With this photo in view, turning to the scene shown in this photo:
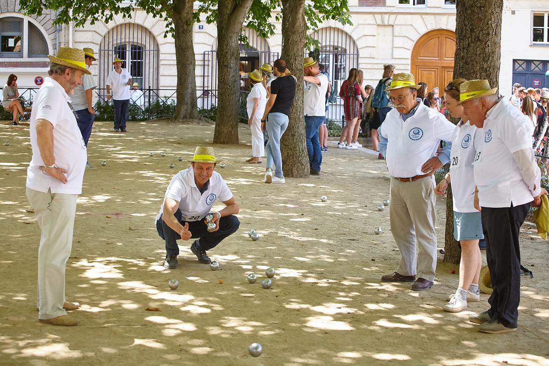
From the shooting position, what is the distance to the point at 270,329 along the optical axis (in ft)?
14.7

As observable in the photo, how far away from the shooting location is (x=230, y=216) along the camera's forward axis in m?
5.94

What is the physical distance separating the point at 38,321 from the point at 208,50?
25326 mm

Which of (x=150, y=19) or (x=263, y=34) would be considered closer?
(x=263, y=34)

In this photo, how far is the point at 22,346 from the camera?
13.0 feet

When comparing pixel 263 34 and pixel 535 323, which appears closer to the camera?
pixel 535 323

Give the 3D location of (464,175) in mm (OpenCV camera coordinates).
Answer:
(1534, -62, 4828)

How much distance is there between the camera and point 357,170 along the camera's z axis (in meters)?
12.6

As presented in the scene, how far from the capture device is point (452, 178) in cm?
498

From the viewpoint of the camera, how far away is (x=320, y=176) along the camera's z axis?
11695 millimetres

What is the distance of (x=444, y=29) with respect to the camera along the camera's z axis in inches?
1156

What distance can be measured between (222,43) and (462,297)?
11815 millimetres

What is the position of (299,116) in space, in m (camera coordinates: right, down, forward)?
(0.47, -1.24, 11.20)

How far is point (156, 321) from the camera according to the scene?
179 inches

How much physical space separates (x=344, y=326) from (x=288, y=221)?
3.50 meters

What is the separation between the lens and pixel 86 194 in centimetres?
912

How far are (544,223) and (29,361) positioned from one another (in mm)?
3709

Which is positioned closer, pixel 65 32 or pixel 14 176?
pixel 14 176

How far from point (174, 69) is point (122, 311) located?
24.9 m

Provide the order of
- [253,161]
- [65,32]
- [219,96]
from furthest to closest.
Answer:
[65,32] → [219,96] → [253,161]

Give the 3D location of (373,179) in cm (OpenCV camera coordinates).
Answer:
(194, -7, 1169)

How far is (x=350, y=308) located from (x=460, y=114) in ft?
6.03

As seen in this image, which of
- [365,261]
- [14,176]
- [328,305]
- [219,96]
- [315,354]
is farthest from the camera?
[219,96]
